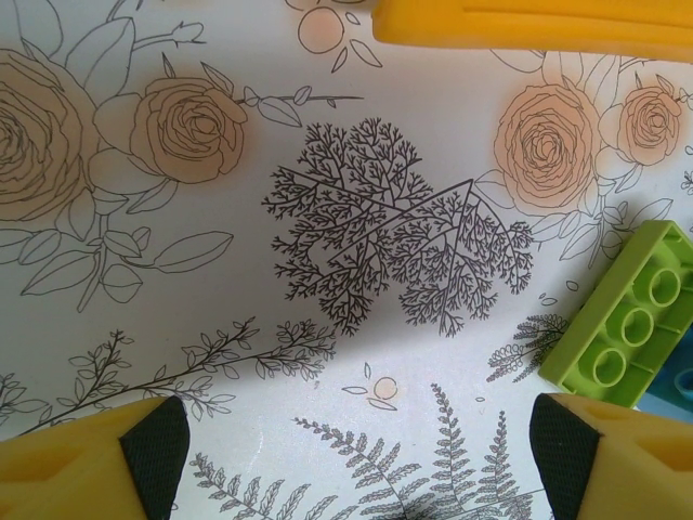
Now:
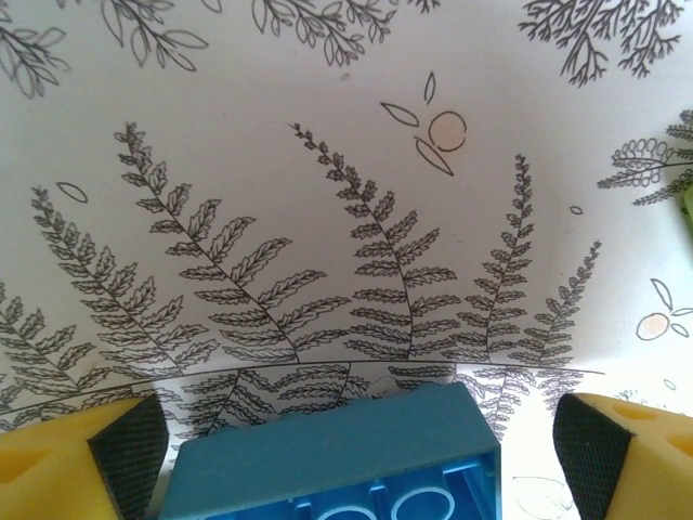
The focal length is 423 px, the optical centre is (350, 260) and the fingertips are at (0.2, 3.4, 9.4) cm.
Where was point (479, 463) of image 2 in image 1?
out of view
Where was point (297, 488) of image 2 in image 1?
out of view
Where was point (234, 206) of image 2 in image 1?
[269, 476]
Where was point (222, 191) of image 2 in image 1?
[260, 470]
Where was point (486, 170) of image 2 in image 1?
[416, 399]
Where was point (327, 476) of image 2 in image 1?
out of view
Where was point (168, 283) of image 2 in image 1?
out of view
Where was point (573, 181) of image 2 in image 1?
[470, 385]
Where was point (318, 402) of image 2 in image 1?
out of view
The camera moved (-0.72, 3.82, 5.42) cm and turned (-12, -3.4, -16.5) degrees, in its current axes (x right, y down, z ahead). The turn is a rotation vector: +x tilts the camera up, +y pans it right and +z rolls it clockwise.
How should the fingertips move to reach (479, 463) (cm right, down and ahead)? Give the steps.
In image 1: out of view, so can't triangulate
Depth by eye ≈ 8.4 cm
Right of the camera = (x − centre x) × depth / focal length = (479 − 350) × 8.4 / 423 = 2.6 cm
Down from the camera = (y − centre y) × depth / focal length = (463 − 260) × 8.4 / 423 = 4.0 cm
Offset = (right, down, depth) − fingertips = (2.6, 4.0, 8.4) − (0.2, 3.4, 9.4) = (2.4, 0.6, -1.0) cm
Between the fingers? maybe
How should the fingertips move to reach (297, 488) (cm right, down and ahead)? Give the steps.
In image 1: out of view, so can't triangulate
Depth by eye ≈ 7.9 cm
Right of the camera = (x − centre x) × depth / focal length = (297 − 350) × 7.9 / 423 = -1.0 cm
Down from the camera = (y − centre y) × depth / focal length = (488 − 260) × 7.9 / 423 = 4.3 cm
Offset = (right, down, depth) − fingertips = (-1.0, 4.3, 7.9) − (0.2, 3.4, 9.4) = (-1.2, 0.9, -1.5) cm
Between the fingers? yes
